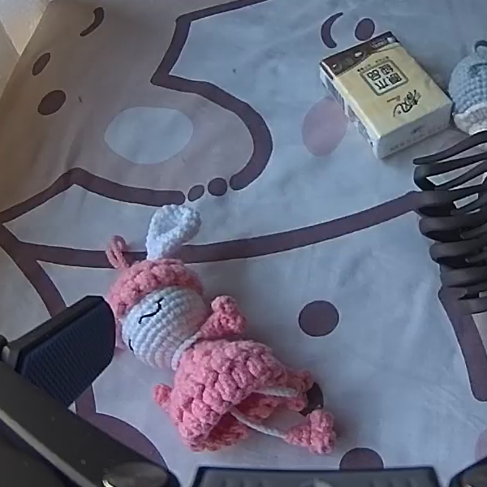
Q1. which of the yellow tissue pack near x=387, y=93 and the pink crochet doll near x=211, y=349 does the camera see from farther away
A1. The yellow tissue pack

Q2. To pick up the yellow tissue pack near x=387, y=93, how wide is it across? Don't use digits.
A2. Six centimetres

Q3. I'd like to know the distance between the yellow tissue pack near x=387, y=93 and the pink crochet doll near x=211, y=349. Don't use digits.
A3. Eighteen centimetres

